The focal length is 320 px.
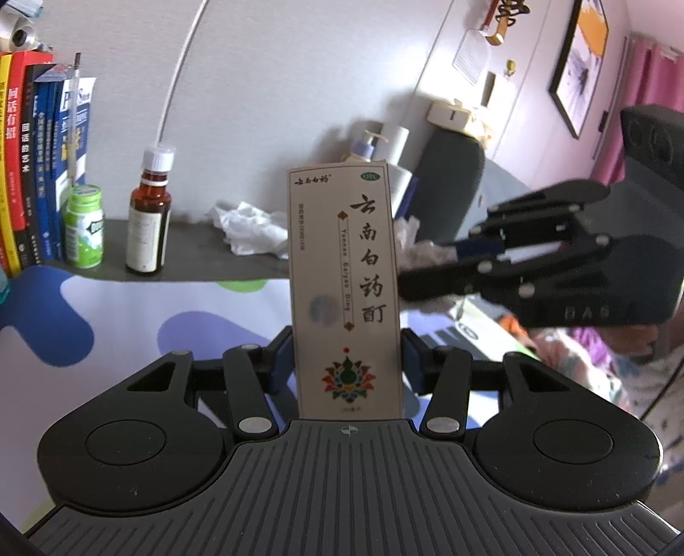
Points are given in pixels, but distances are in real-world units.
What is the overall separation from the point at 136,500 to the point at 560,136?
1613 mm

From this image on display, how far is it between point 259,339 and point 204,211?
0.244 meters

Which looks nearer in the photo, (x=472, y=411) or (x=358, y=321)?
(x=358, y=321)

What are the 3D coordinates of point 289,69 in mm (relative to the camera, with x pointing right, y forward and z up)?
(-75, 382, 272)

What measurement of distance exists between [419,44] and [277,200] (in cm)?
38.0

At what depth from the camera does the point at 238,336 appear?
0.894ft

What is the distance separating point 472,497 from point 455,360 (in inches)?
1.95

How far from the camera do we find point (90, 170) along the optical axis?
0.965ft

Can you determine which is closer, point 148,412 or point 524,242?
point 148,412

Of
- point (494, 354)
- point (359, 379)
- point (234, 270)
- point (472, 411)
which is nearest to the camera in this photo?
point (359, 379)

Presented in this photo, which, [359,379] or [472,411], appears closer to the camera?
[359,379]

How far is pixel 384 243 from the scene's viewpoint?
0.140 meters

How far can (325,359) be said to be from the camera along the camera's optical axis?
0.139 meters

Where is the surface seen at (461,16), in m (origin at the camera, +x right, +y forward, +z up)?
(0.237, 0.465, 0.498)

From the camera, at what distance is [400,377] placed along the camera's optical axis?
13.3 cm

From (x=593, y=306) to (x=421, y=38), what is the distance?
55.5cm

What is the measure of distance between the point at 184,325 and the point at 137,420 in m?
0.219

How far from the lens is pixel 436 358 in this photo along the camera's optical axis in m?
0.098

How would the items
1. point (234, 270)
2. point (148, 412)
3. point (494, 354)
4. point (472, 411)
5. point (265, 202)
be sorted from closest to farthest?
point (148, 412) < point (472, 411) < point (234, 270) < point (494, 354) < point (265, 202)

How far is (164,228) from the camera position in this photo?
0.926 feet

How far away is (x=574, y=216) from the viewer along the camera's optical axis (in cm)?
14.1

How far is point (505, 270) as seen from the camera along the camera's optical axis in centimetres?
13.2

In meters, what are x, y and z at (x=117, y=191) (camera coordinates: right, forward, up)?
(-0.294, 0.335, 0.096)
